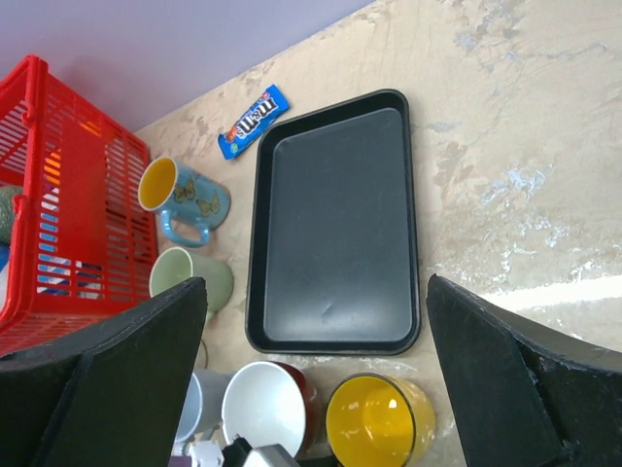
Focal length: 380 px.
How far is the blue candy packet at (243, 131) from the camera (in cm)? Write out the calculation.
Real span ≈ 14.2 cm
Endpoints: (222, 153), (283, 93)
Apparent span = sqrt((283 - 222)^2 + (153 - 93)^2) = 86 px
Depth = focal length * real span / apparent span = 380 * 14.2 / 86 = 62.7 cm
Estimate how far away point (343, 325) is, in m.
0.48
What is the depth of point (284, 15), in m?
0.61
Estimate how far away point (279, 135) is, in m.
0.60
